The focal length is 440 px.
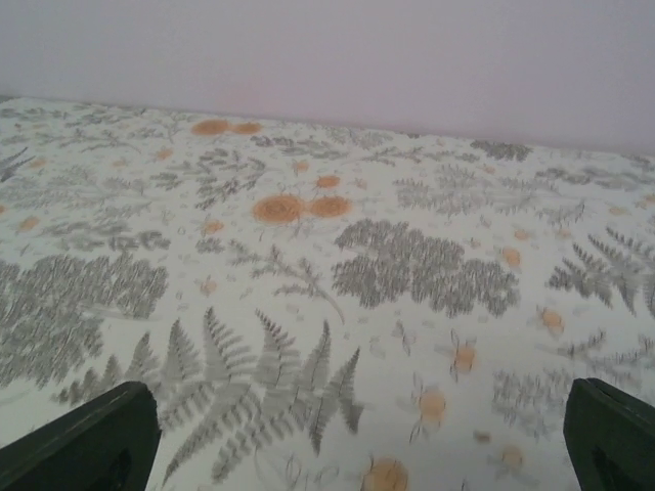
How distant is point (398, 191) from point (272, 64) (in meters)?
0.20

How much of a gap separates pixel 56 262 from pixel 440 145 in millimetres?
337

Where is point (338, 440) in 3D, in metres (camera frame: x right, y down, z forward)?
(0.005, 0.090, 0.202)

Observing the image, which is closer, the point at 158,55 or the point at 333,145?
the point at 333,145

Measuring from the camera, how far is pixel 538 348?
23.5 cm

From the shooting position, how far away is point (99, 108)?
1.748 feet

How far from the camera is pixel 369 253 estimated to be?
0.30 metres

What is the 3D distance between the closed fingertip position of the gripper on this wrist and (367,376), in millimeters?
138

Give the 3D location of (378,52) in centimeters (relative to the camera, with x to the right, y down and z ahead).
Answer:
(4.9, -18.4, 41.7)

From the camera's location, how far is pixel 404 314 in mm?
260

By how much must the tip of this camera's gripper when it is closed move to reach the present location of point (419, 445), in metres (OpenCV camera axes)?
(0.034, 0.057, 0.103)

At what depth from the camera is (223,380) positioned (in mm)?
232

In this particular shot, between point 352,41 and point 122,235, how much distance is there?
10.60 inches

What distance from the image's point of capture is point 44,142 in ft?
1.52

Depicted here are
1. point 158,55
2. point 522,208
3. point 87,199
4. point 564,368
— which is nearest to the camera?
point 564,368

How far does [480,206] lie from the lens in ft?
1.12

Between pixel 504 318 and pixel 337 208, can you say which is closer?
pixel 504 318

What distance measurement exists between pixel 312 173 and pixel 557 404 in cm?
26.6

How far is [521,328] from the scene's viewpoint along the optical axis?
0.25 meters

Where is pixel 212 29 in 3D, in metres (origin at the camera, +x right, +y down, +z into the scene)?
(-0.115, -0.217, 0.448)

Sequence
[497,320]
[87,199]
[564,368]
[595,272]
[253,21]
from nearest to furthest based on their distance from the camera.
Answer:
1. [564,368]
2. [497,320]
3. [595,272]
4. [87,199]
5. [253,21]

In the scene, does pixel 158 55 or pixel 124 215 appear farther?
pixel 158 55

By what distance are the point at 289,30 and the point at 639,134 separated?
1.143ft

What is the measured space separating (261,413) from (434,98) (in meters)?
0.34

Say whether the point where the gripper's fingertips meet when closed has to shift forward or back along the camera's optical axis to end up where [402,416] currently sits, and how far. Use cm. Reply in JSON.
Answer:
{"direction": "forward", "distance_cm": 11.5}

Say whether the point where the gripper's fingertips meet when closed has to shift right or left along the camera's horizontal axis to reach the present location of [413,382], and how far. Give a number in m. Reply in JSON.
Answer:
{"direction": "right", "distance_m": 0.037}

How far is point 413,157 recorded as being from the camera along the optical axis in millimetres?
410
